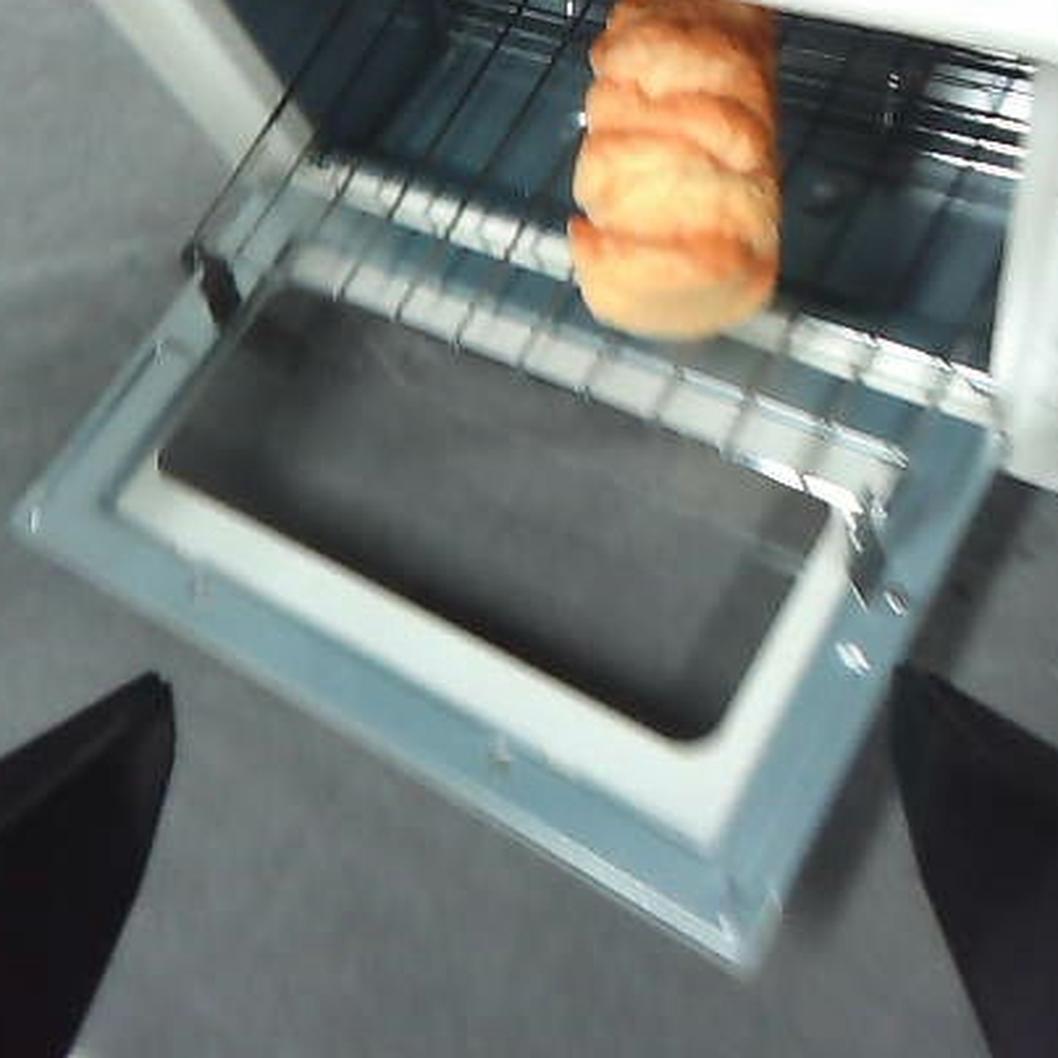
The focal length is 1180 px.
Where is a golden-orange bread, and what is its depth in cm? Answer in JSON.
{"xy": [715, 124], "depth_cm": 30.8}
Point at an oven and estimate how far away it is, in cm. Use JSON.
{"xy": [605, 578], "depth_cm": 40.0}
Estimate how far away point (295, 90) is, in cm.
44.3
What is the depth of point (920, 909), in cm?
33.2
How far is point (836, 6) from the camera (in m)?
0.21
